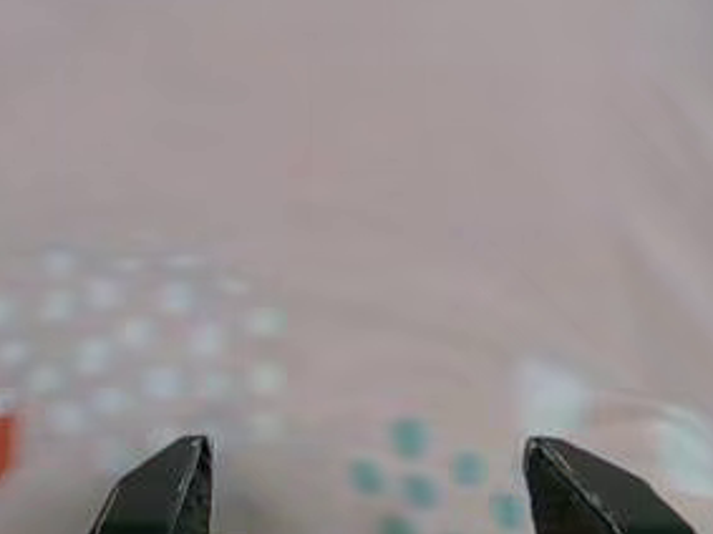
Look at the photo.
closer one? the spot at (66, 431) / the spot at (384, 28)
The spot at (66, 431)
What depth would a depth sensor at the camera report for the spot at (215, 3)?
Roughly 26.1 centimeters
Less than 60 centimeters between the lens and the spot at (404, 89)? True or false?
True
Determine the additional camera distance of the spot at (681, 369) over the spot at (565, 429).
Roughly 2.8 centimeters
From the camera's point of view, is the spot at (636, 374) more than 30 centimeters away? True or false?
False
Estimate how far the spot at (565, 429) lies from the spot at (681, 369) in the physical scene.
Roughly 4.1 centimeters
